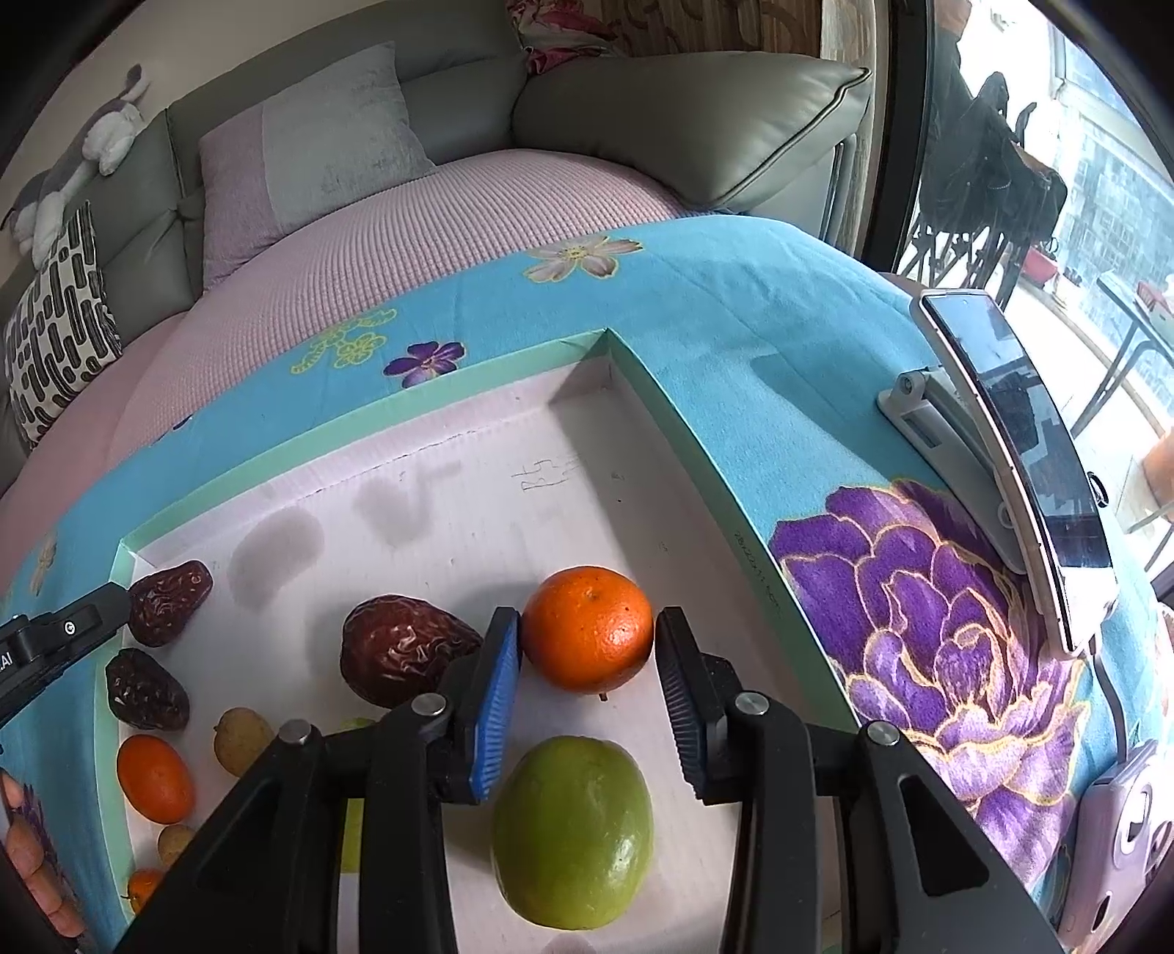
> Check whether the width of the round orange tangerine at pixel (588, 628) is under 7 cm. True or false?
true
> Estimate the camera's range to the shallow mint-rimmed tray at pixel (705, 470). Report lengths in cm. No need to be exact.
14
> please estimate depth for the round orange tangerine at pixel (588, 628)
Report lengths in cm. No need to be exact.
11
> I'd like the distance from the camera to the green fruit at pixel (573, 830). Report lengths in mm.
77
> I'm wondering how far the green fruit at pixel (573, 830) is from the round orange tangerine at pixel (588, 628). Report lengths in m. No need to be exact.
0.05
